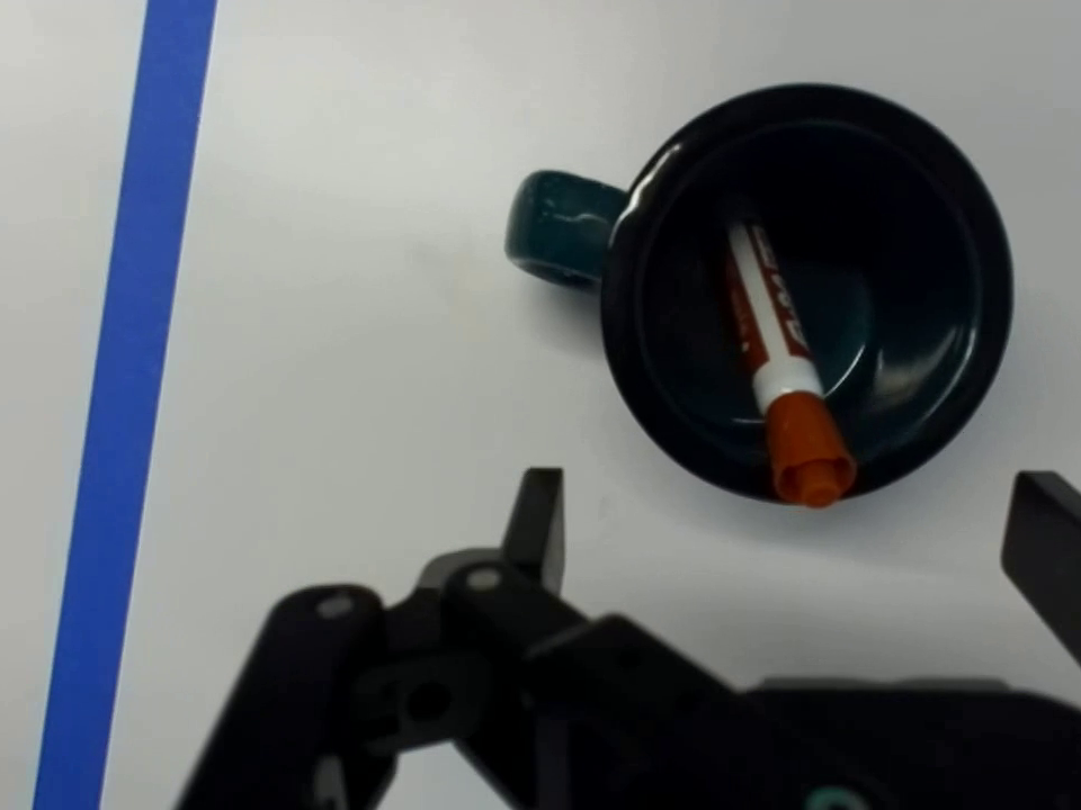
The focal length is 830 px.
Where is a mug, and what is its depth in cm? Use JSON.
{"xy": [863, 189], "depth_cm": 23.2}
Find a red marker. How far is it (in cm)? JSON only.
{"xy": [813, 465], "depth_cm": 18.9}
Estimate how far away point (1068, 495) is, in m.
0.144
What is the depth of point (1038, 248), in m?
0.295
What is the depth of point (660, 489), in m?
0.298
